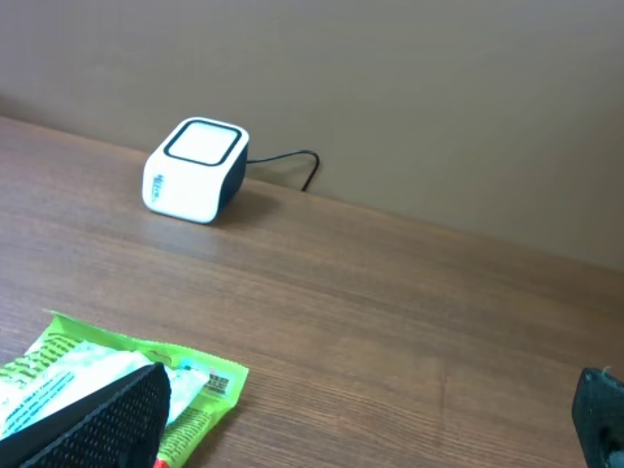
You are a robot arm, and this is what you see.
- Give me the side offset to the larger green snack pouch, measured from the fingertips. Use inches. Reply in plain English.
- The side offset from the fingertips to the larger green snack pouch works out to 7.9 in to the left.
